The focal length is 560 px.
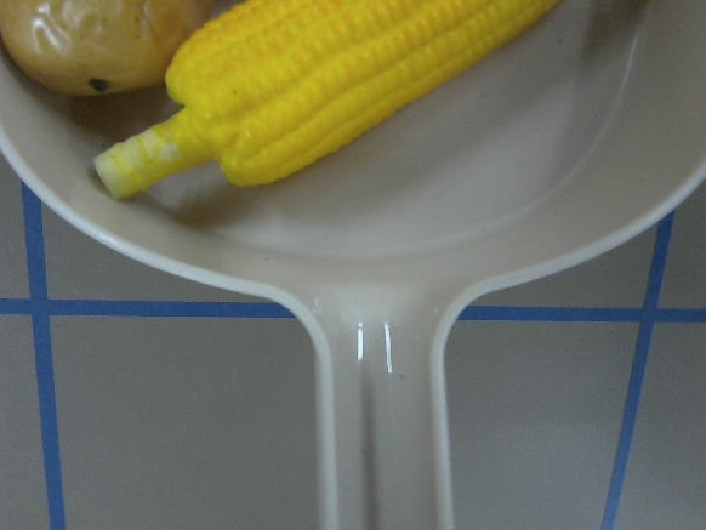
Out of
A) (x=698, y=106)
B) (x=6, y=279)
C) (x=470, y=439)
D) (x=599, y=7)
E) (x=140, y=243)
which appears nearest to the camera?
(x=140, y=243)

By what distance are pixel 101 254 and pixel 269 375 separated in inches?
5.12

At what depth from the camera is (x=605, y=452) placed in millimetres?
420

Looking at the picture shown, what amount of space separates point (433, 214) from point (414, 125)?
3.1 cm

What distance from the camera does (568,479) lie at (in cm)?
42.2

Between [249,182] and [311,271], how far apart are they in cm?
3.1

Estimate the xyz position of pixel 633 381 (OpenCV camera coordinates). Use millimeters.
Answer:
(201, 84, 408)

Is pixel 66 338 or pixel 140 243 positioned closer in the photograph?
pixel 140 243

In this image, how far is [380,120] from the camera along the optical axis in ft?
0.559

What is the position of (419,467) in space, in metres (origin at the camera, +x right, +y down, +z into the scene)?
(0.015, 0.046, 0.129)

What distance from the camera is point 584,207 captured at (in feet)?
0.552

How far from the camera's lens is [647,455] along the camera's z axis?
42.6 centimetres

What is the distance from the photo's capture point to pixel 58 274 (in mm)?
338

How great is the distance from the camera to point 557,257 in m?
0.140

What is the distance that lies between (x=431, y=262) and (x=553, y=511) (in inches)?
13.69

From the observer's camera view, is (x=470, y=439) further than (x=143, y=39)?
Yes

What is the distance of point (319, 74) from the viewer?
0.497ft

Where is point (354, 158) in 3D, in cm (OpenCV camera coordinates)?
(0.1, -3.5, 18.6)

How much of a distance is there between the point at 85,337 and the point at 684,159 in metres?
0.331

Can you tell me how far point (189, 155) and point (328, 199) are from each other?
4.8 centimetres

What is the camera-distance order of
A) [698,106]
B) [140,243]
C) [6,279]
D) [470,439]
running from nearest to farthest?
[140,243]
[698,106]
[6,279]
[470,439]

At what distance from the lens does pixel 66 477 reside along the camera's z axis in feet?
1.215

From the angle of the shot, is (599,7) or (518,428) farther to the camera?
(518,428)
